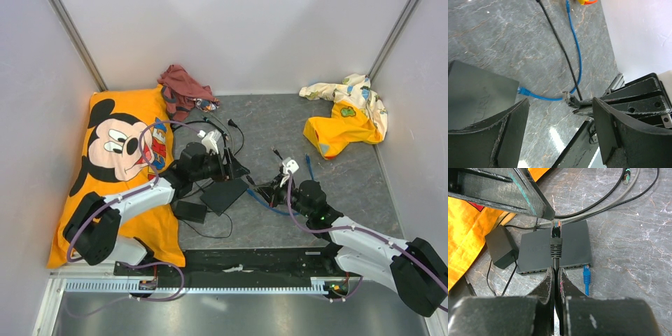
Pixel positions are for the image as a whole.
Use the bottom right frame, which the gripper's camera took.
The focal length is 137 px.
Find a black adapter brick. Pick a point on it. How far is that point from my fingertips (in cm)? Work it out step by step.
Where the fingertips would meet: at (557, 271), depth: about 14.9 cm
Black adapter brick: at (501, 250), depth: about 31.6 cm
Ahead = object depth - fingertip depth = 31.6 - 14.9 = 16.7 cm
Right of the fingertips: about -13.3 cm
Down from the fingertips: about -2.5 cm
Total distance = sqrt(ahead^2 + right^2 + down^2) = sqrt(16.7^2 + (-13.3)^2 + (-2.5)^2) = 21.5 cm
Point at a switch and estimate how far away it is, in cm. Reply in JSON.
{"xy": [574, 245], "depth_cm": 27.1}
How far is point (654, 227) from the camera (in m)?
0.261
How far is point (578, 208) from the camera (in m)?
0.346
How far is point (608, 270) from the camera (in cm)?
25.1
